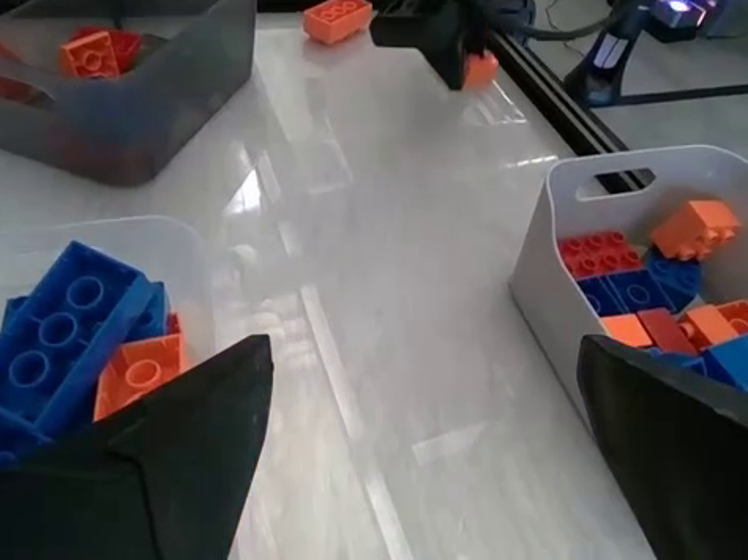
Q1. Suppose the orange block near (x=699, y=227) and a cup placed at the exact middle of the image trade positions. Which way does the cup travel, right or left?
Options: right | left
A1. right

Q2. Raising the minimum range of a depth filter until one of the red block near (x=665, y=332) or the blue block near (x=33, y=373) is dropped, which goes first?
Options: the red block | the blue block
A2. the blue block

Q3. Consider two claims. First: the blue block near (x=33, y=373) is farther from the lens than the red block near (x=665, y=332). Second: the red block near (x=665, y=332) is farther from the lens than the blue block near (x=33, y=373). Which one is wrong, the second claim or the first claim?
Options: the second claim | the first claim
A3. the first claim

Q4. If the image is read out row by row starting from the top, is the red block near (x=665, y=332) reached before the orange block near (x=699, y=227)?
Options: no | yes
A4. no

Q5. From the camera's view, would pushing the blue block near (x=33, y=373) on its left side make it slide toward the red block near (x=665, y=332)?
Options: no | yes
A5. yes

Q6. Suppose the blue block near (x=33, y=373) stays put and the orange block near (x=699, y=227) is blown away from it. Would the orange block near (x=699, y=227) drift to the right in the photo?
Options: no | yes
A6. yes

